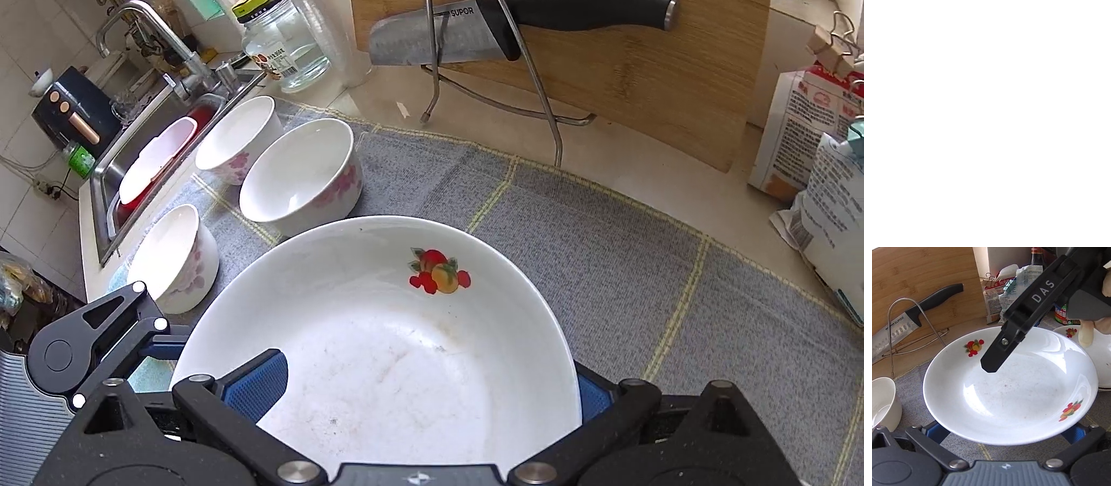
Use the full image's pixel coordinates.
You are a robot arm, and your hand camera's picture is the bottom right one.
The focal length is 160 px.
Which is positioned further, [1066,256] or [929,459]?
[1066,256]

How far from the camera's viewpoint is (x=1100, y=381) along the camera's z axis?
246 millimetres

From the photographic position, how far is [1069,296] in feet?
0.460

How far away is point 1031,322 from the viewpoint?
9.7 centimetres

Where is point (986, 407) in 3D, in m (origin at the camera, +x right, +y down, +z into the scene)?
(-0.005, 0.038, 0.152)

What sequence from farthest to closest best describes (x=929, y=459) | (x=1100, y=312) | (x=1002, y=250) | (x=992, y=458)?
(x=1002, y=250) > (x=992, y=458) > (x=1100, y=312) > (x=929, y=459)

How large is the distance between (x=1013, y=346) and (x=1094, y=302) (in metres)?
0.100

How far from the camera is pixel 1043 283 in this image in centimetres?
9.7

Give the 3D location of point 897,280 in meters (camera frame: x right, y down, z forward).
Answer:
(-0.205, -0.185, 0.275)

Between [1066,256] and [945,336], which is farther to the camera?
[945,336]

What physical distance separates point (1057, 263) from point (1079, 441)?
0.119m

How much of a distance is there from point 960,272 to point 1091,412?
0.369 metres

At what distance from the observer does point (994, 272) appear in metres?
0.430

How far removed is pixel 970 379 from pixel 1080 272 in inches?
6.00

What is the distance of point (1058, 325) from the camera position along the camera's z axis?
1.320 ft

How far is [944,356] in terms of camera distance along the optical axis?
0.186 metres

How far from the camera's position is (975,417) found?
0.140 metres

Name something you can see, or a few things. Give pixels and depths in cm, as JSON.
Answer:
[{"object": "fruit-patterned plate", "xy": [1010, 387], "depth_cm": 17.1}]
